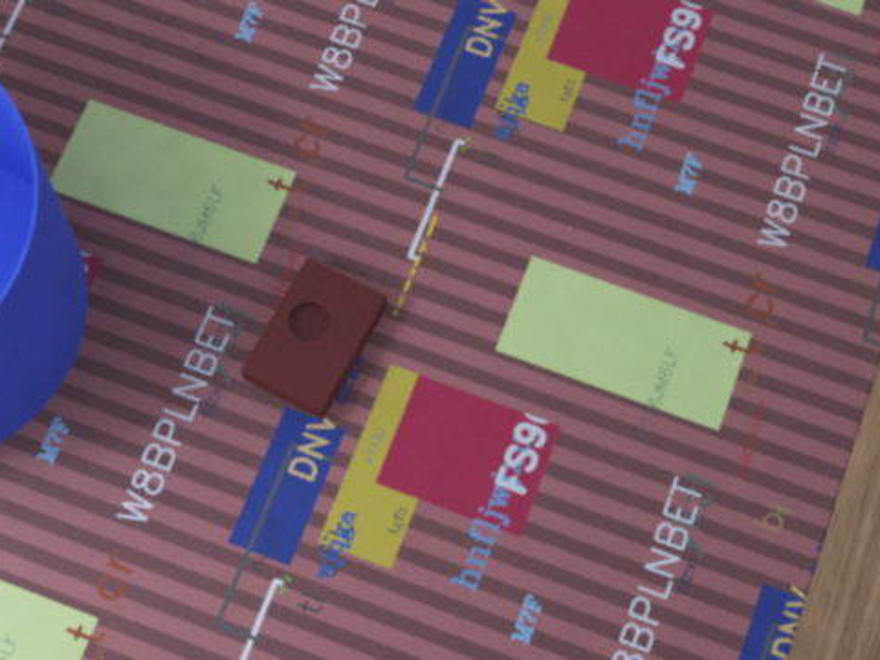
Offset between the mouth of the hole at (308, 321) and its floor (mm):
5
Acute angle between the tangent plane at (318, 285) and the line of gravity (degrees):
90
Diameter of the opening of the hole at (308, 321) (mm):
24
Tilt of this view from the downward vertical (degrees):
19
